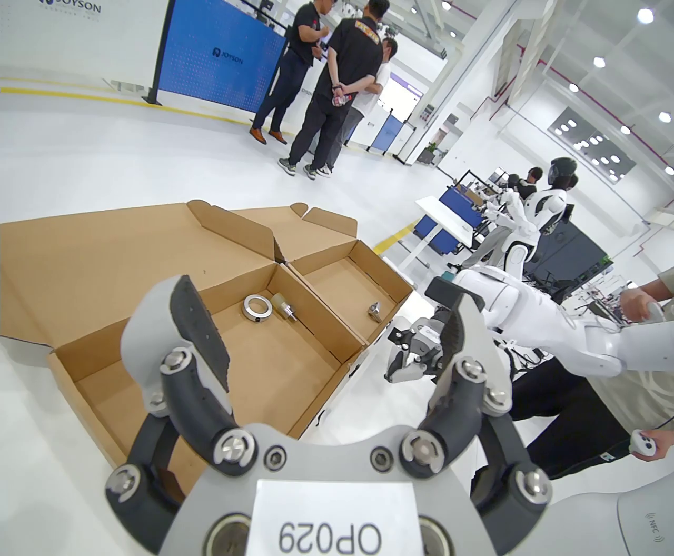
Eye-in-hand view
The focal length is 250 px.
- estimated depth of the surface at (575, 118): 474 centimetres.
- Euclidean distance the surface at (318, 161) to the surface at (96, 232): 276 centimetres.
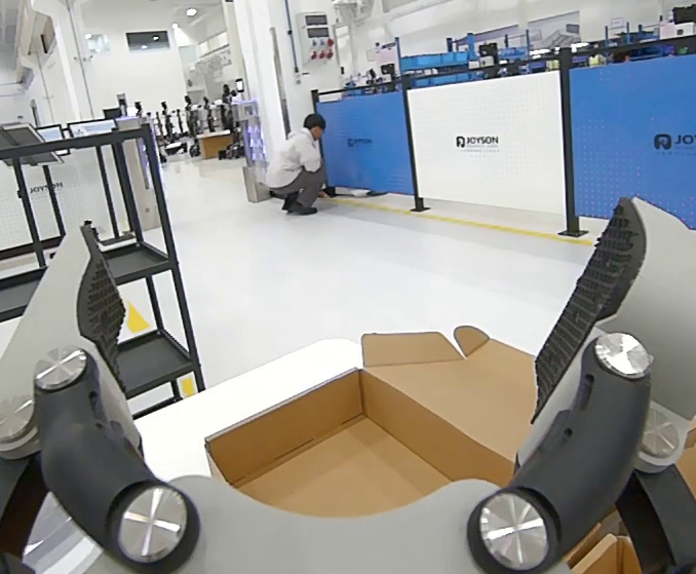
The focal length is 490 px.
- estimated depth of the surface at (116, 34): 513 centimetres.
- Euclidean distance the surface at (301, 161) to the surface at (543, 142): 194 centimetres.
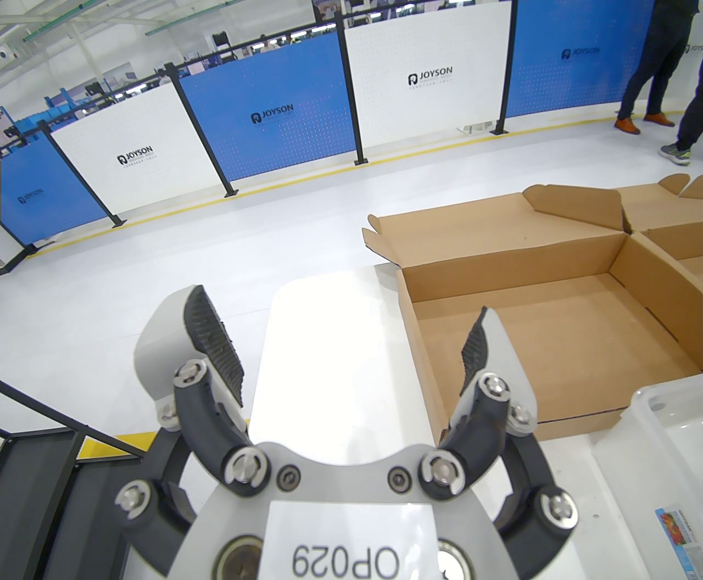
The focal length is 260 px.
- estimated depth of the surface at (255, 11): 280 centimetres.
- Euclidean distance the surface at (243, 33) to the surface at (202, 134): 172 centimetres.
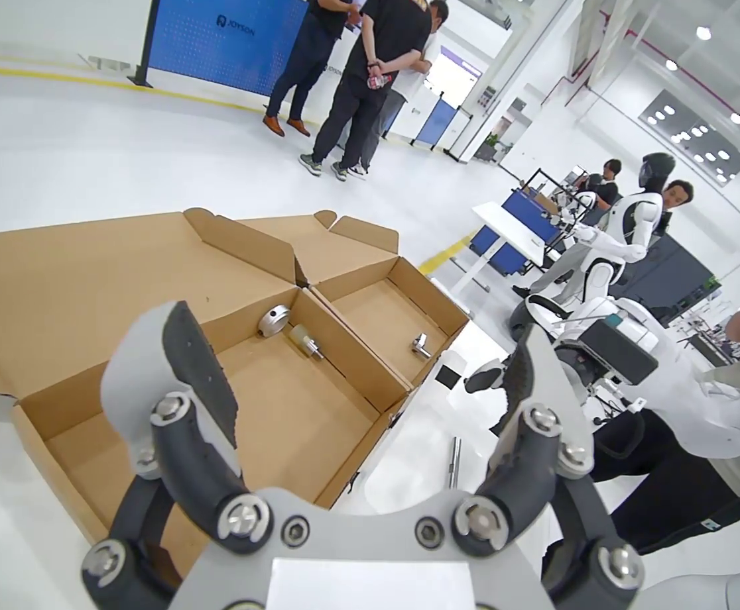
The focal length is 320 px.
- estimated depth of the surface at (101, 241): 39 centimetres.
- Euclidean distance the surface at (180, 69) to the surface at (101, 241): 296 centimetres.
